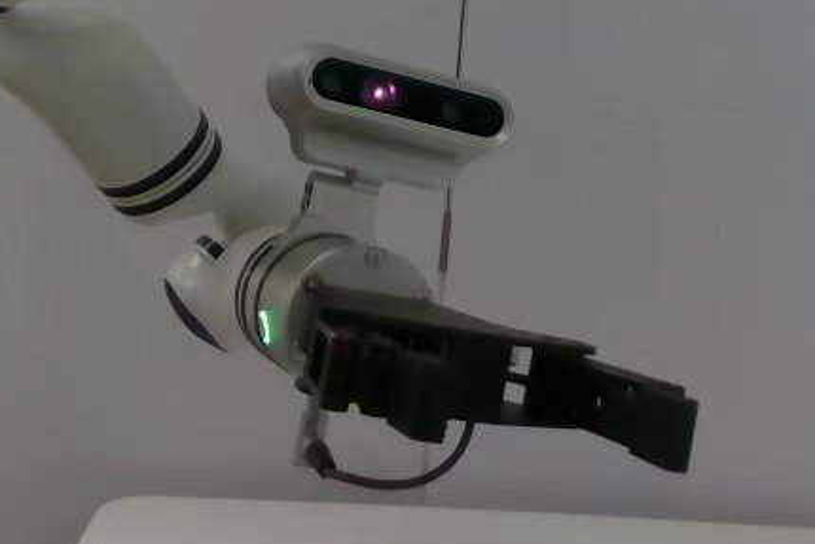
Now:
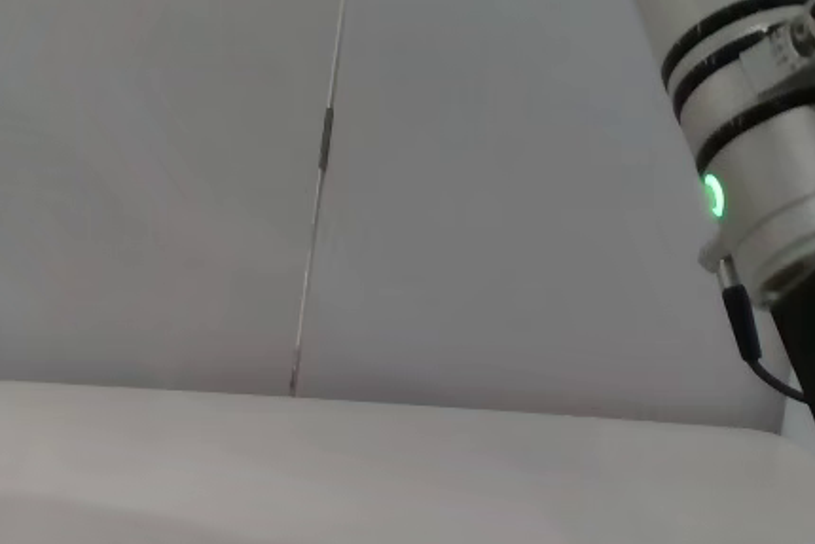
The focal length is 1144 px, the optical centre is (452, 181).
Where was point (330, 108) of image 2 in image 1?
[445, 215]
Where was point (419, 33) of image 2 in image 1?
[532, 134]
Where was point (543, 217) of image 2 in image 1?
[671, 316]
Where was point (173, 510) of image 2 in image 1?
out of view
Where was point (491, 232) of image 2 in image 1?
[617, 334]
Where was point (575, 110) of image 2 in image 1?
[700, 205]
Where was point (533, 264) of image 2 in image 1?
[664, 366]
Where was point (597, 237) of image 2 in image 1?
[732, 336]
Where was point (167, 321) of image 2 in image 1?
[292, 433]
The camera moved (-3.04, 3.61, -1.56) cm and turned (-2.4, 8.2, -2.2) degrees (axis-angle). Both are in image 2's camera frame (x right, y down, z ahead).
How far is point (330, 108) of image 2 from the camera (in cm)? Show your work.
Match in image 1: (445, 215)
Lens distortion: small
With the camera's turn undone = (445, 215) rotated by (2.4, -8.2, 2.2) degrees = (280, 164)
Shift in y = 164 - 108 = 56 px
Pixels from centre = 164 - 181 = -17 px
Depth = (focal length * move down - pixels from centre * move ahead) / shift = (1144 * 3.61 - (-17) * (-1.56)) / 56 = (4129.84 - 26.52) / 56 = 4103.32 / 56 = 73.3 cm
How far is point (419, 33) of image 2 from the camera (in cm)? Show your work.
Match in image 1: (532, 134)
Lens distortion: small
With the camera's turn undone = (532, 134) rotated by (2.4, -8.2, 2.2) degrees = (371, 86)
Shift in y = 86 - 33 = 53 px
Pixels from centre = 86 - 181 = -95 px
Depth = (focal length * move down - pixels from centre * move ahead) / shift = (1144 * 3.61 - (-95) * (-1.56)) / 53 = (4129.84 - 148.2) / 53 = 3981.64 / 53 = 75.1 cm
